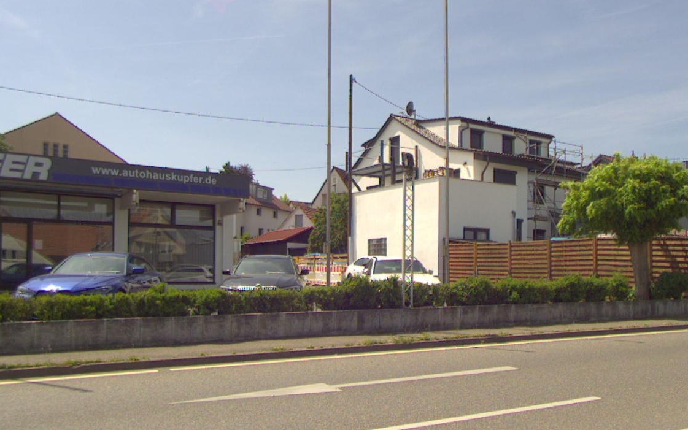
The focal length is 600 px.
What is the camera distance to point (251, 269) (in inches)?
519

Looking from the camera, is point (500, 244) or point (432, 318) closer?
point (432, 318)

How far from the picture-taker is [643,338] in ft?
37.7

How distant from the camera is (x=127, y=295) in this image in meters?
9.71

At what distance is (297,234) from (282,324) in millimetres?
43531

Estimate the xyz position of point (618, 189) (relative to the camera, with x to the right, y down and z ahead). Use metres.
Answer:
(7.31, -0.63, 16.18)

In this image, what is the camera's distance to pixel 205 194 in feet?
70.7

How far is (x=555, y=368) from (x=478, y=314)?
193 inches

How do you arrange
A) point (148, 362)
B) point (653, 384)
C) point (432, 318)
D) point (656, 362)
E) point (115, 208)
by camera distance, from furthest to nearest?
point (115, 208), point (432, 318), point (656, 362), point (148, 362), point (653, 384)

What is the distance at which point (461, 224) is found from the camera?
27.5 meters

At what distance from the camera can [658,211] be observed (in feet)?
53.5

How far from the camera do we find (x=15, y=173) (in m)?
17.4

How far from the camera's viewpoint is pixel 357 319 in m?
11.6

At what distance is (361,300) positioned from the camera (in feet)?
39.1

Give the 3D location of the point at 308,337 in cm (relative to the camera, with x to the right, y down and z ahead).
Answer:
(-60, 201, 1016)

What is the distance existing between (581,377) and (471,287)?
549 cm

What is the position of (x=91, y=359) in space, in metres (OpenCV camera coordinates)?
(-3.36, 1.85, 7.94)

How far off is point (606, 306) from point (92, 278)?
11.9 meters

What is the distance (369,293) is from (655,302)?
8831 millimetres

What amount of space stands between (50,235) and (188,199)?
28.8 ft

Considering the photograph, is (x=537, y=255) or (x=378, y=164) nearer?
(x=537, y=255)

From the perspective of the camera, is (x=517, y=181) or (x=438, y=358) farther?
(x=517, y=181)

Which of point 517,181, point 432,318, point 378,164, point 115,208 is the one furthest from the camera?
point 378,164
